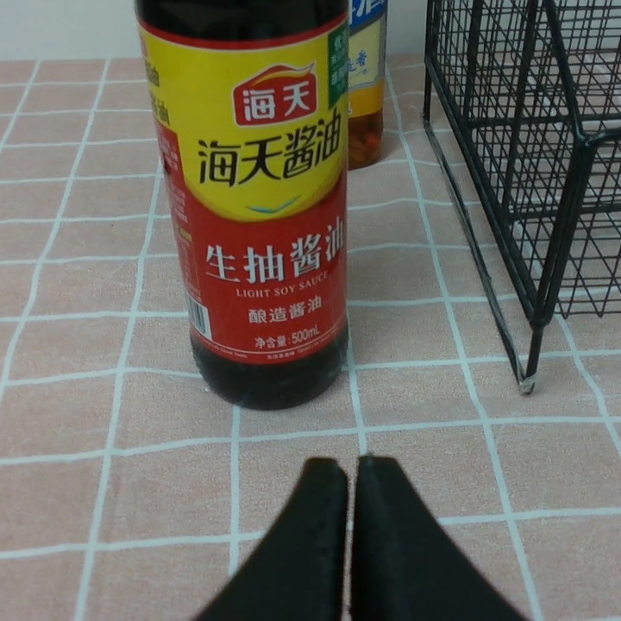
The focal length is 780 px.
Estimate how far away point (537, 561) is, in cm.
26.1
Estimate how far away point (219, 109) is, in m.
0.209
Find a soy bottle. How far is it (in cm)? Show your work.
Location: (254, 198)
Opposite edges: (170, 205), (346, 203)
Span in the image = √((346 - 170)² + (205 - 203)²) = 176 px
Actual span ≈ 5.6 cm
Distance from the camera = focal length · actual span / span in the image = 780 · 5.6 / 176 = 24.8 cm
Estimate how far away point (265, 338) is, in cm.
27.5
